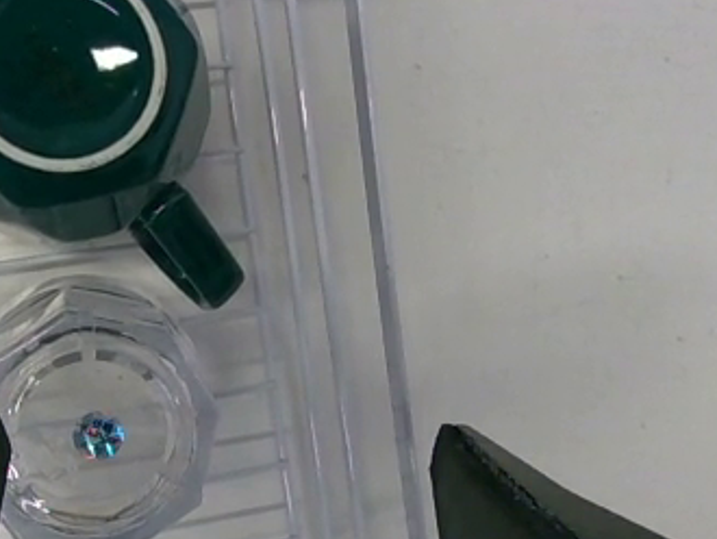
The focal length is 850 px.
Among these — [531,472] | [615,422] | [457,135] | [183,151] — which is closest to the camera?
[531,472]

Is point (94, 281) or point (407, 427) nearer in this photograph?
point (407, 427)

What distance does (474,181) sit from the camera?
1.196 ft

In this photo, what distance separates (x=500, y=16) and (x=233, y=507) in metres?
0.23

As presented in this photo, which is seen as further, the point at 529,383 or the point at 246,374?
the point at 529,383

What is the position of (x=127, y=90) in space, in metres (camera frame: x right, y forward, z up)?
(-0.052, 0.189, 0.040)

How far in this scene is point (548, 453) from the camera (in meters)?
0.38

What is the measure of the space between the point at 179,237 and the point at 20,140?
2.37 inches

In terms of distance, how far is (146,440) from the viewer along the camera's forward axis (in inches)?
8.51

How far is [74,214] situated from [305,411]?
0.554 feet

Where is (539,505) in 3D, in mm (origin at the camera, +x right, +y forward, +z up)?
(22, 106, -29)

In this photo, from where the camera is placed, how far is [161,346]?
0.22 meters

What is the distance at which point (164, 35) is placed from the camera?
0.631ft

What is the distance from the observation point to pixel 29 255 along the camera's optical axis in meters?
0.31

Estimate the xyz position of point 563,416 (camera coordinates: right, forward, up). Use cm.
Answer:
(8.8, 38.0, -6.4)

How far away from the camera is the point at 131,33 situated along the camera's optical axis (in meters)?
0.19

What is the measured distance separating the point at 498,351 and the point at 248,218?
121 mm

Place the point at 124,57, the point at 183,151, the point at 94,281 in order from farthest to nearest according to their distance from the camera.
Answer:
1. the point at 94,281
2. the point at 183,151
3. the point at 124,57

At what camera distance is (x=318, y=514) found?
34.7cm

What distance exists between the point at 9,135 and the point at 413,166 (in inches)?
7.91

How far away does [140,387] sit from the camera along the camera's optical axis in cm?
21.6

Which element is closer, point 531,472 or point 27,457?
point 531,472
